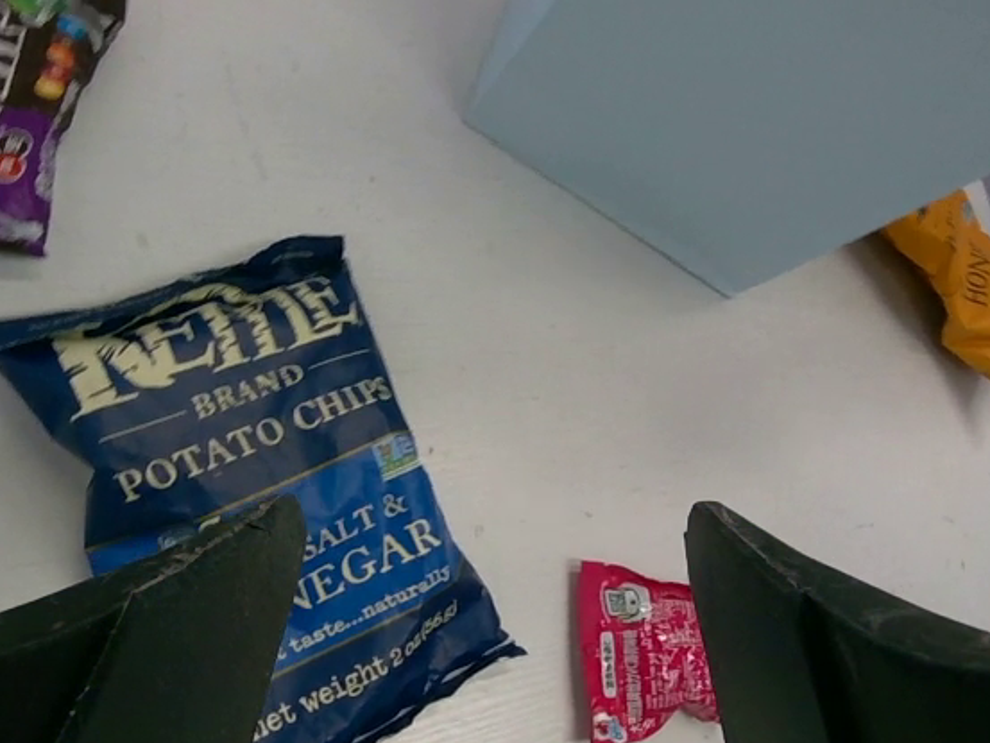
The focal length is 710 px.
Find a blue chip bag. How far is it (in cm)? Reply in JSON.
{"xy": [342, 484], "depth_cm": 26.8}
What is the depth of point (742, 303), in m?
0.471
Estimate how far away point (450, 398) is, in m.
0.344
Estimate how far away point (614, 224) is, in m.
0.426
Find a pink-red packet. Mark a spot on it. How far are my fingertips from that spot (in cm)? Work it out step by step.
Where the fingertips would meet: pixel (491, 515), depth: about 14.9 cm
Pink-red packet: pixel (648, 652), depth: about 35.7 cm
Forward = object depth - fingertip depth = 35.7 - 14.9 = 20.8 cm
Right of the fingertips: about 7.3 cm
Down from the fingertips: about 9.3 cm
Straight-line distance = sqrt(forward^2 + right^2 + down^2) = sqrt(20.8^2 + 7.3^2 + 9.3^2) = 23.9 cm
